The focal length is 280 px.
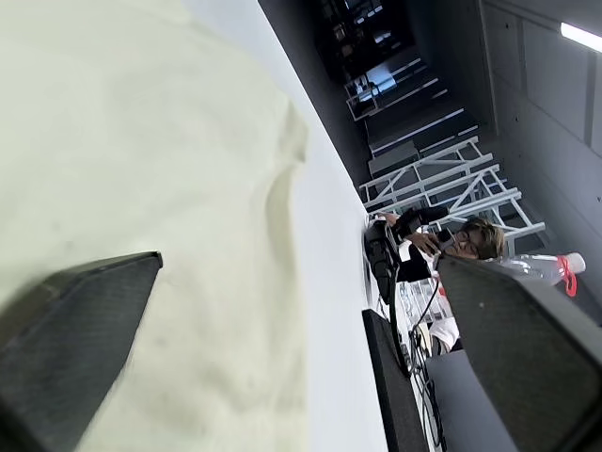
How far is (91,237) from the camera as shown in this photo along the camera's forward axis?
9.6 centimetres

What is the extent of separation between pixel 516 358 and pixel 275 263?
0.150 m

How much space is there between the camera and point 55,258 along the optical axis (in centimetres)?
8.6

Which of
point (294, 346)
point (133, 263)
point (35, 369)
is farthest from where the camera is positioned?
point (294, 346)

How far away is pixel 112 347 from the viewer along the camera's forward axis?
0.072 metres

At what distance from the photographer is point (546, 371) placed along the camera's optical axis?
0.172 feet

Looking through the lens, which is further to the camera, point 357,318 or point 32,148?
point 357,318

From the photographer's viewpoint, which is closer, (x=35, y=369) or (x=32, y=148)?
(x=35, y=369)

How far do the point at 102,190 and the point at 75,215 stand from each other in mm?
15

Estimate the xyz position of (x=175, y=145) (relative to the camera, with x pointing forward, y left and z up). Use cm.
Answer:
(14.8, 6.5, 5.0)

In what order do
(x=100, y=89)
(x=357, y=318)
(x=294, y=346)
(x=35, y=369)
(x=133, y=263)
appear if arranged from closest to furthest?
(x=35, y=369), (x=133, y=263), (x=100, y=89), (x=294, y=346), (x=357, y=318)

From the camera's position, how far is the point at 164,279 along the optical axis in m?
0.115

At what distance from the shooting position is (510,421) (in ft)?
0.204

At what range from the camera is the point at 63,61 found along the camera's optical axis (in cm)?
10.9

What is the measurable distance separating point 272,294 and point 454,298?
0.378ft

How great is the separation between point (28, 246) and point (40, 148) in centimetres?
3.4

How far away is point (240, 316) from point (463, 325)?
102 millimetres

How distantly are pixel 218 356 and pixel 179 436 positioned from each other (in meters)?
0.032

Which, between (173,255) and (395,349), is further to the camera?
(395,349)

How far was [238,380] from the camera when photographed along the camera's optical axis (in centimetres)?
13.1

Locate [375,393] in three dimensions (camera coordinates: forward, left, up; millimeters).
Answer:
(312, -82, -165)

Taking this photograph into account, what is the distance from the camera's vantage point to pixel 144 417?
9.3 centimetres

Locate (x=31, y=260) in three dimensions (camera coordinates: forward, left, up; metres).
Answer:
(0.080, 0.076, -0.005)
